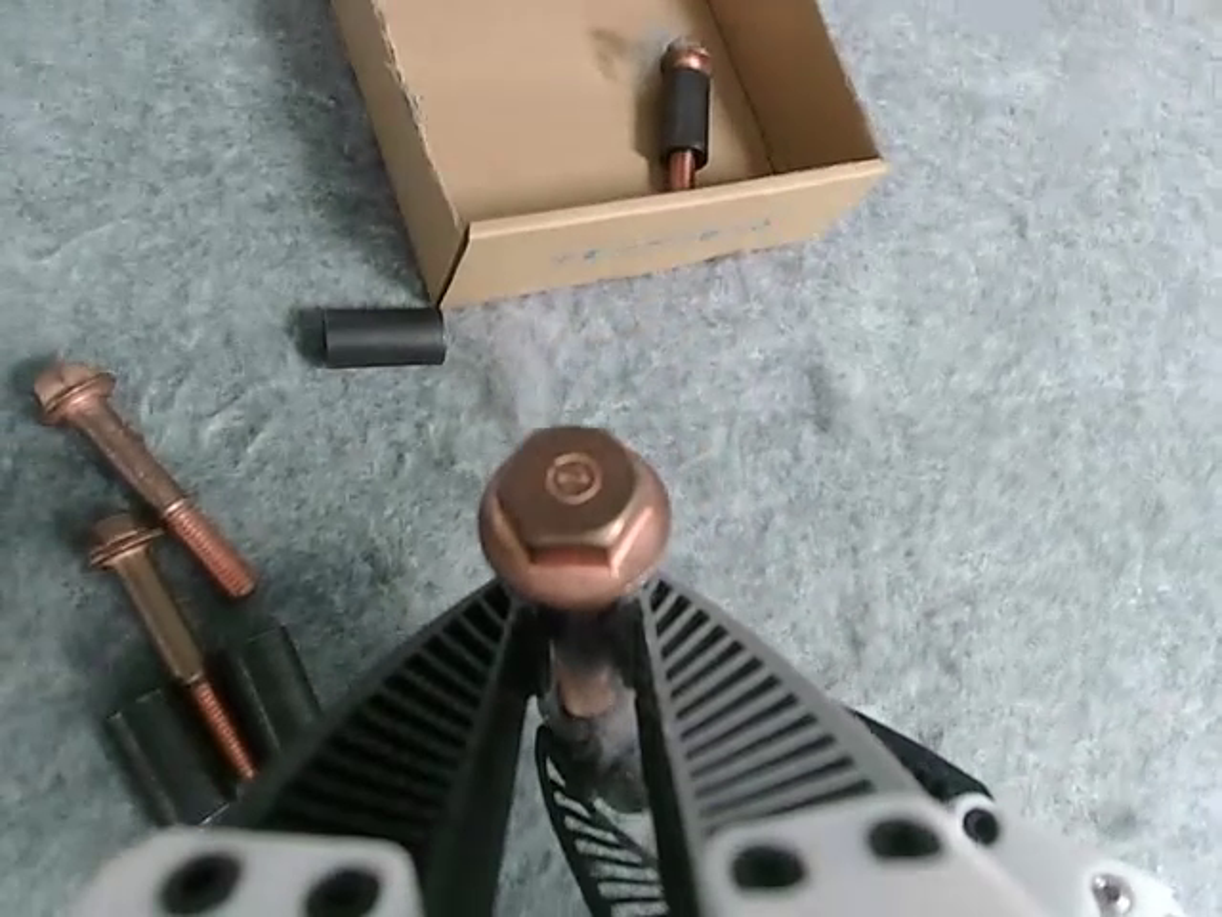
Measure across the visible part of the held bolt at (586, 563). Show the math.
Actual size ≈ 1.8 cm
Edge pixels: (522, 597), (669, 520)
Apparent size = sqrt((669 - 522)^2 + (597 - 520)^2) = 166 px
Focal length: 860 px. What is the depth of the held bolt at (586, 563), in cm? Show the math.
Distance = focal length * actual size / apparent size = 860 * 1.8 / 166 = 9.3 cm
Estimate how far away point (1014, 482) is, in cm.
33.6
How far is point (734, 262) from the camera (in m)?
0.319
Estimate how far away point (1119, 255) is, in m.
0.389
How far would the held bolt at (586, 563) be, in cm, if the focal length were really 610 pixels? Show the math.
Distance = focal length * actual size / apparent size = 610 * 1.8 / 166 = 6.6 cm
